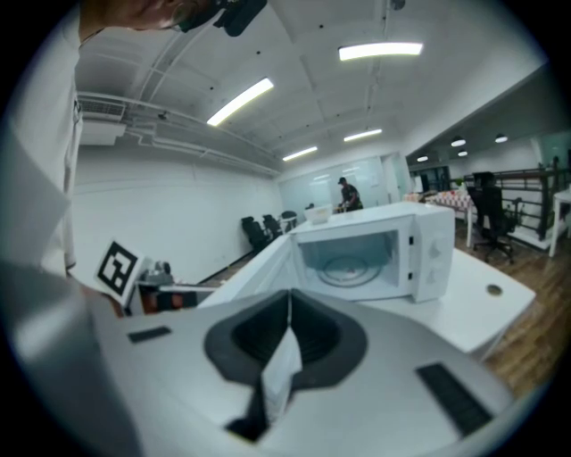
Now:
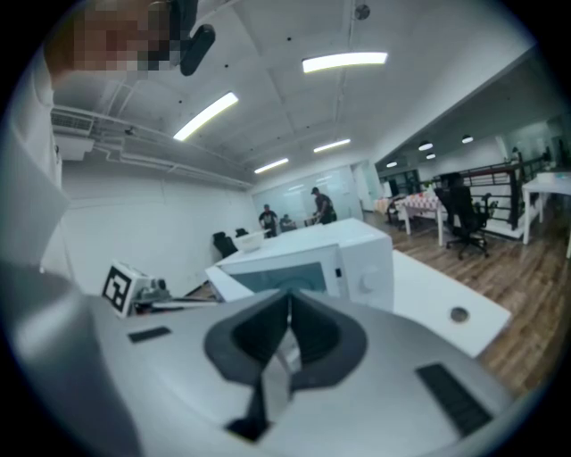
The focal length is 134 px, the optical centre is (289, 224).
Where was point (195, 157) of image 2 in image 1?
[225, 143]
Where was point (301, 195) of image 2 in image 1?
[327, 184]
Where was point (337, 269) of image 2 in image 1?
[411, 237]
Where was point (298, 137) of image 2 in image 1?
[328, 126]
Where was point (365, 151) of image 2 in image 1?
[396, 142]
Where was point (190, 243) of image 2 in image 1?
[219, 226]
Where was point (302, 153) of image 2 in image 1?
[331, 141]
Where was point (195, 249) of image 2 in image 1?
[223, 232]
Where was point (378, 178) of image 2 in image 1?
[408, 171]
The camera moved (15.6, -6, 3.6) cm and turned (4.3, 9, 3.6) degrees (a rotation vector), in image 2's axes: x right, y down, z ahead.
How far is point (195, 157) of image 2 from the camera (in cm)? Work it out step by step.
In image 1: (225, 143)
Lens distortion: too large to triangulate
Depth by eye ≈ 305.8 cm
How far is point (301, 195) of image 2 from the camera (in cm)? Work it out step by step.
In image 1: (327, 184)
Lens distortion: small
With the camera's turn undone = (327, 184) rotated by (-4.3, -9, -3.6) degrees = (302, 194)
Parallax in x = 302 - 301 = 1 px, too small to triangulate
Depth by eye ≈ 533.4 cm
